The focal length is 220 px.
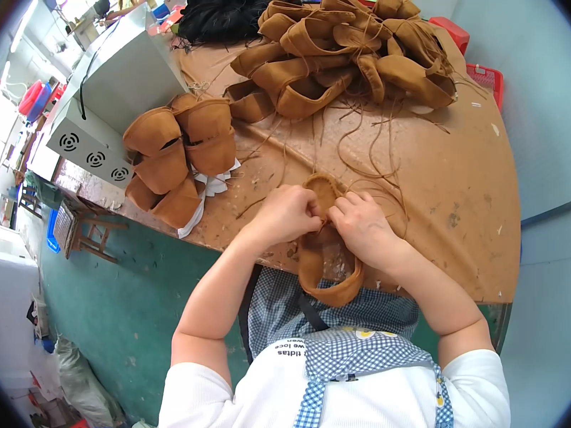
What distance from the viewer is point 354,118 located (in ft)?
1.430

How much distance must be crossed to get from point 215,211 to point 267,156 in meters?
0.154

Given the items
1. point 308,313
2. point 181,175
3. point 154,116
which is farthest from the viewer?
point 308,313

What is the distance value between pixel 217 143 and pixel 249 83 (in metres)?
0.197

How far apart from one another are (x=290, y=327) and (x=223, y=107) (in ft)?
1.444

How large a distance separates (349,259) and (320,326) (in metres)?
0.144

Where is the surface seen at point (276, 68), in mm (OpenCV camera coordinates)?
(-20, -294, 372)

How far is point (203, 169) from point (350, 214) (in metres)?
0.264

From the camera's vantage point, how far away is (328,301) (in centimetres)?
30.5

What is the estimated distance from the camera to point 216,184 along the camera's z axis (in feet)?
1.382

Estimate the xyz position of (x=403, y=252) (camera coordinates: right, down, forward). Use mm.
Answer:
(168, 54, 276)

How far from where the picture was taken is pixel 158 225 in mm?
435

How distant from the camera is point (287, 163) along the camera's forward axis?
424 mm

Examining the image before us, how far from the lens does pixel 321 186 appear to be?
388 millimetres

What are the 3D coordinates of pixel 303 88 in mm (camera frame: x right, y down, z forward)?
(41, -300, 463)

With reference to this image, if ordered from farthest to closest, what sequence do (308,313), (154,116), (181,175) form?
1. (308,313)
2. (181,175)
3. (154,116)

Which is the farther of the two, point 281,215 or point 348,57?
point 348,57

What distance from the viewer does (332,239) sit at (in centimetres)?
38.1

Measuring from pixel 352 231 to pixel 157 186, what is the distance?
32.4cm

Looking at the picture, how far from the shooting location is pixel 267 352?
0.840 feet

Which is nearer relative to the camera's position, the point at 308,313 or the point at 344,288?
the point at 344,288

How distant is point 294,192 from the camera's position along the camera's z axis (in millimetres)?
315

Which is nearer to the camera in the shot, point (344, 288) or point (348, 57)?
point (344, 288)
